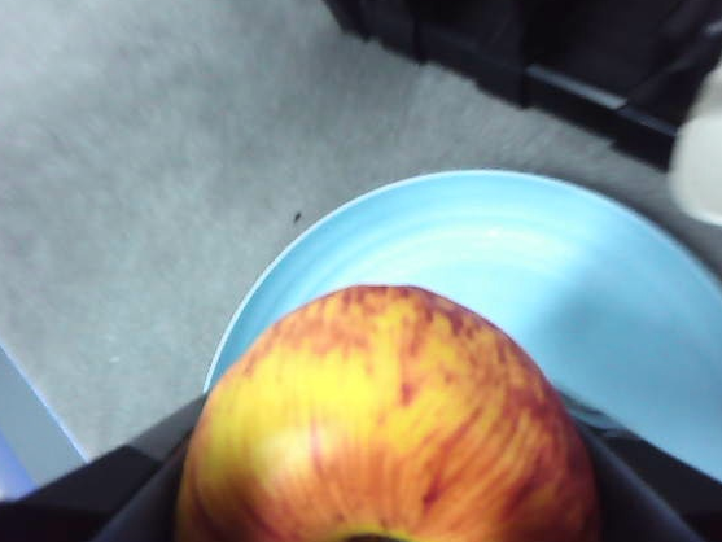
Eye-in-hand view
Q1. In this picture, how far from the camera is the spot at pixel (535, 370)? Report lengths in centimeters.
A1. 9.0

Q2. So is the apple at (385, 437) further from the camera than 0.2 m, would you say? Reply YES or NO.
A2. NO.

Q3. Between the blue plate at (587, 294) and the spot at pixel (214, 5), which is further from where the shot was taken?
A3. spot at pixel (214, 5)

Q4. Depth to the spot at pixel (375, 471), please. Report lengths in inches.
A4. 2.9

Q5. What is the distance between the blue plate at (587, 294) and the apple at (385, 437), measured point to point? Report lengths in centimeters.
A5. 15.2

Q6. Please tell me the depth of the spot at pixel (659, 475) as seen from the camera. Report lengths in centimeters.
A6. 8.8

